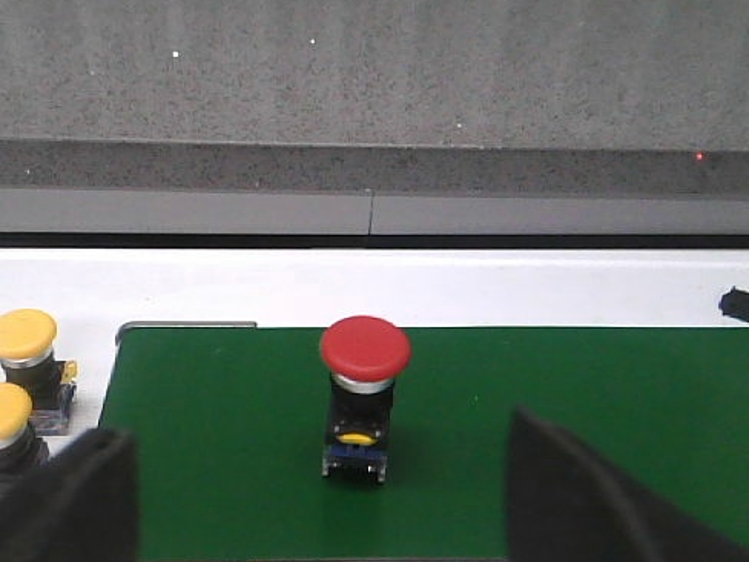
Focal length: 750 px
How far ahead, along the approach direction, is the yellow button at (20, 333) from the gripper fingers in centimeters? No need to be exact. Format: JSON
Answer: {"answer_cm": 29}
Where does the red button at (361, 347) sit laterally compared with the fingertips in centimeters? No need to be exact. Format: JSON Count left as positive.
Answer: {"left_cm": -2}
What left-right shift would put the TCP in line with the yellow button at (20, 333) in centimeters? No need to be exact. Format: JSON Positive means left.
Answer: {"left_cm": 16}
